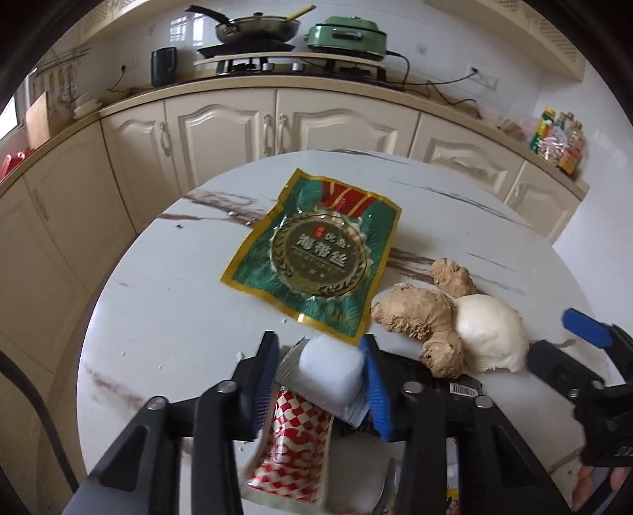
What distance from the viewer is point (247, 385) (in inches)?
3.11

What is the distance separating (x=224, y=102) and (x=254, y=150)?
19.7cm

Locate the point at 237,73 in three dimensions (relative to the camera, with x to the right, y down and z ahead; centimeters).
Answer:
(-27.3, -68.2, 59.5)

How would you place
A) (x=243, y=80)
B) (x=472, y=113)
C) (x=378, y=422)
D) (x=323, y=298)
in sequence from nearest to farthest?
(x=378, y=422) → (x=323, y=298) → (x=243, y=80) → (x=472, y=113)

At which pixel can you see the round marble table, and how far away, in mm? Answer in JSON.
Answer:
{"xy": [166, 317], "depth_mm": 136}

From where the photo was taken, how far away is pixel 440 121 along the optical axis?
1.853ft

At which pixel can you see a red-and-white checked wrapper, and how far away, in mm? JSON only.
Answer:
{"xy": [290, 447], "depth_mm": 90}

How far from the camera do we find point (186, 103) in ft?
1.895

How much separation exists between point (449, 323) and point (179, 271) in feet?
0.602

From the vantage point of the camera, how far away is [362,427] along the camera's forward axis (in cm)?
10.5

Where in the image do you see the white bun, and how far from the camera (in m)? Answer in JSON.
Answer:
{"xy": [491, 332], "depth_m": 0.127}

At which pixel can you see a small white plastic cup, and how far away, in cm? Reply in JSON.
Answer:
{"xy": [331, 370], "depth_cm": 10.5}

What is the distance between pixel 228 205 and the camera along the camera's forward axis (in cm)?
21.6

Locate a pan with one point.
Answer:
(253, 31)

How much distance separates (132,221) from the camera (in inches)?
38.43

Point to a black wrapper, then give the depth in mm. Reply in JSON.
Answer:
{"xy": [461, 388], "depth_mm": 120}

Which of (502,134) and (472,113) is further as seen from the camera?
(472,113)

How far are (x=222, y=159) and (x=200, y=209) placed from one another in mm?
669

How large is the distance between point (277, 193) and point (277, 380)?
0.184 m

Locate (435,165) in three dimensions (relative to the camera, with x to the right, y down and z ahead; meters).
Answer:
(0.369, -0.356, 0.678)

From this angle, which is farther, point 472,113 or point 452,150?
point 472,113

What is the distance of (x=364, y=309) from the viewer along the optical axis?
15.8 cm

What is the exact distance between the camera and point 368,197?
19.3cm
